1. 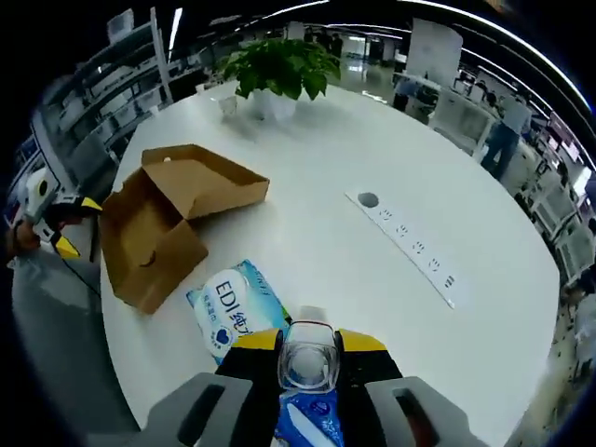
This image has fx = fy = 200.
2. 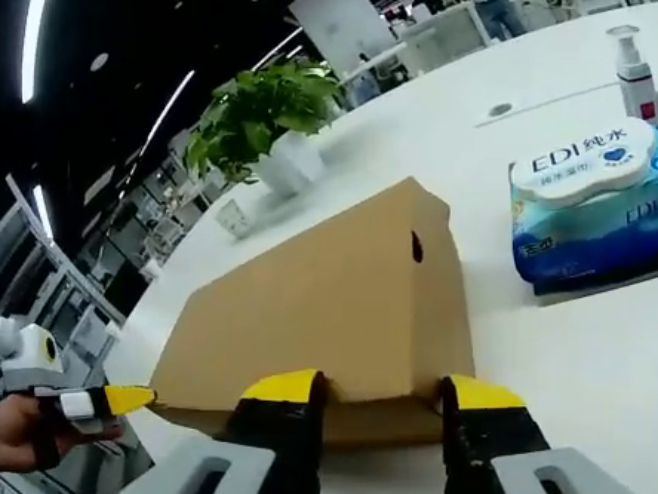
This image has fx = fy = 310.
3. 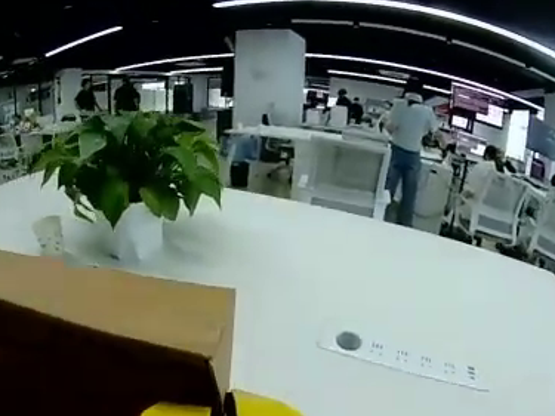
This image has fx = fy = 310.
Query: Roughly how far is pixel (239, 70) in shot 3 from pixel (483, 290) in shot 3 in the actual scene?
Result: A string stretched from pixel (239, 70) in shot 3 to pixel (483, 290) in shot 3 would measure 516.9 centimetres.
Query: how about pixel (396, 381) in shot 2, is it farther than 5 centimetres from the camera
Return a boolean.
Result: true
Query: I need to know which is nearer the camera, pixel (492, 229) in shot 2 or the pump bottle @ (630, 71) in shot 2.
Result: Of the pump bottle @ (630, 71) in shot 2 and pixel (492, 229) in shot 2, the one nearer the lens is the pump bottle @ (630, 71) in shot 2.
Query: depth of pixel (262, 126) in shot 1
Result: The distance between the lens and pixel (262, 126) in shot 1 is 54.1 centimetres.
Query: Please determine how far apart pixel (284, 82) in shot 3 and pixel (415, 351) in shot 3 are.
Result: Straight-line distance, pixel (284, 82) in shot 3 to pixel (415, 351) in shot 3: 516.3 centimetres.
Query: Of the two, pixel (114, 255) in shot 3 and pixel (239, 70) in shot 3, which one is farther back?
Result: Of pixel (114, 255) in shot 3 and pixel (239, 70) in shot 3, the more remote from the camera is pixel (239, 70) in shot 3.
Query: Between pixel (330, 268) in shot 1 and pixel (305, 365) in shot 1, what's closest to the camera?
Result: When pixel (330, 268) in shot 1 and pixel (305, 365) in shot 1 are compared by distance to the camera, the closer is pixel (305, 365) in shot 1.
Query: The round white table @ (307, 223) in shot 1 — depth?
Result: From the lens, the round white table @ (307, 223) in shot 1 is about 32.7 centimetres away.
